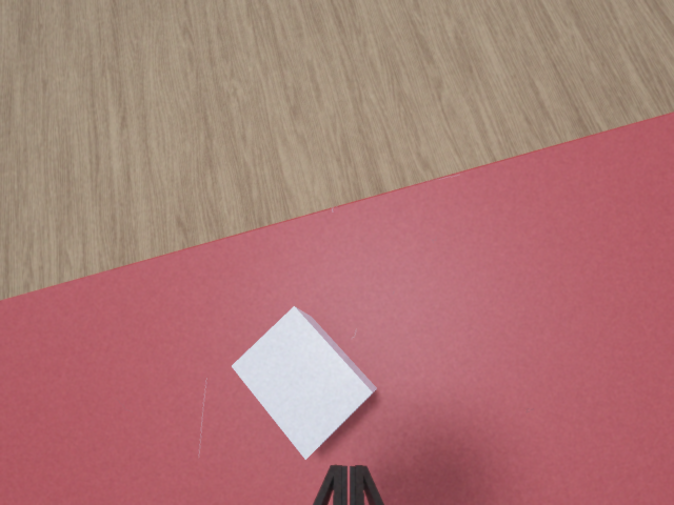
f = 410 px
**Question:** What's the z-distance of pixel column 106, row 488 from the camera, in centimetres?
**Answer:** 26.0 cm.

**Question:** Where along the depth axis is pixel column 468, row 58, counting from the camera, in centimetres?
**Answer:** 104.2 cm.

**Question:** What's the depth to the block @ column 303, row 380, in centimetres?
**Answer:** 21.5 cm.

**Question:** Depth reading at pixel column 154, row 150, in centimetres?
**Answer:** 110.6 cm.

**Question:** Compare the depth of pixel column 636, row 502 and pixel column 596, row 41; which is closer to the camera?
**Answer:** Pixel column 636, row 502.

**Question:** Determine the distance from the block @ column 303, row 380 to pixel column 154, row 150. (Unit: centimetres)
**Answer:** 106.6 cm.

